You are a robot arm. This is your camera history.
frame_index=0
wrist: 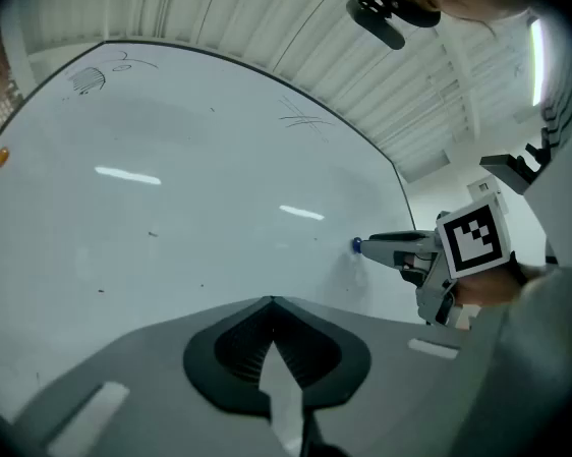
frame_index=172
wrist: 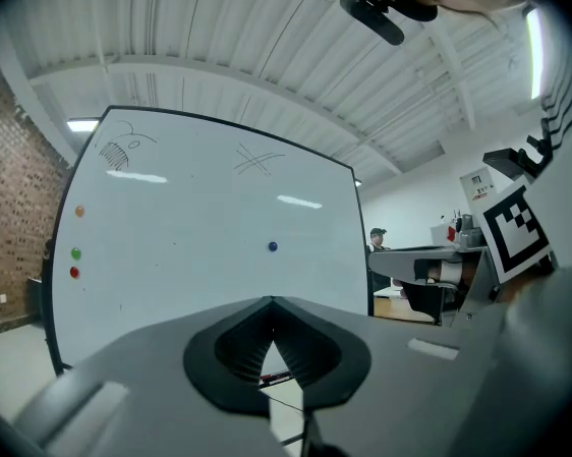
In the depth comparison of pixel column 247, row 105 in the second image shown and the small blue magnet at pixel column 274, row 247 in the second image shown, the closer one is the small blue magnet at pixel column 274, row 247 in the second image shown.
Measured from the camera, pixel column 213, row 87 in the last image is 122 centimeters away.
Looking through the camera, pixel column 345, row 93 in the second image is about 148 centimeters away.
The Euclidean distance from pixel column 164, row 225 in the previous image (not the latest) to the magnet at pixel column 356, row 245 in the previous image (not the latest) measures 28 centimeters.
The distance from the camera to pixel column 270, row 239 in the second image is 49 centimeters.
